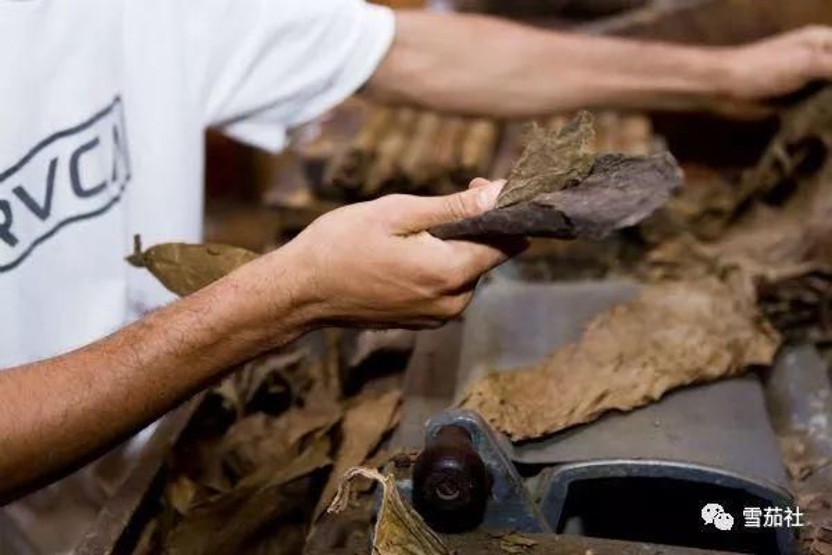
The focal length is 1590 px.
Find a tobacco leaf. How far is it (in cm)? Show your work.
Location: (631, 358)
Endpoints: (481, 414), (756, 311)
Size in pixels = sqrt((756 - 481)**2 + (414 - 311)**2) = 294 px
True size ~ 20.0 cm
Distance = focal length * true size / size in pixels = 1590 * 20.0 / 294 = 108.2 cm
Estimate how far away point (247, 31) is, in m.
1.251
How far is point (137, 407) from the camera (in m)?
0.960
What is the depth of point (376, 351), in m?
1.201
